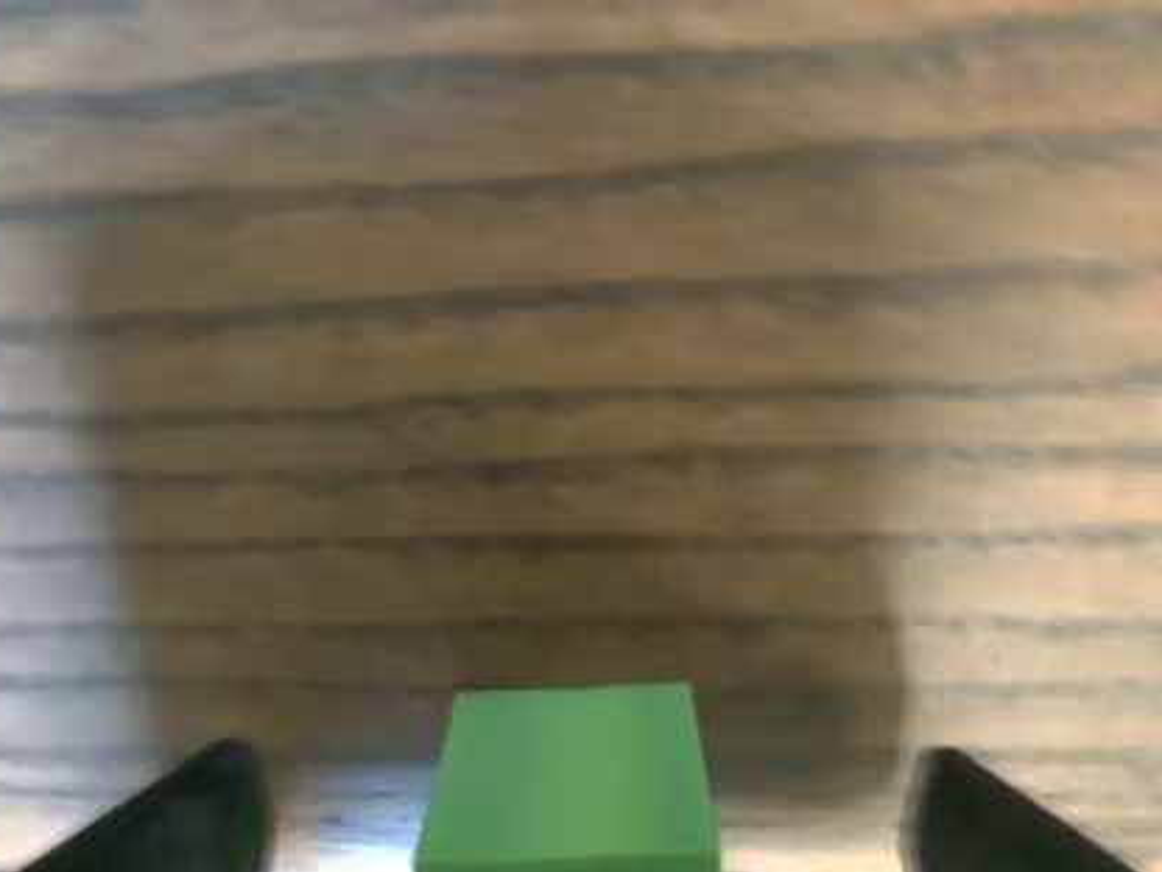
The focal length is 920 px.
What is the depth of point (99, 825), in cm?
8.0
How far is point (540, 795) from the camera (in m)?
0.080
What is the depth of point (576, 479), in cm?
9.7
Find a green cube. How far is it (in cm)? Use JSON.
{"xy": [571, 862], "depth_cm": 7.3}
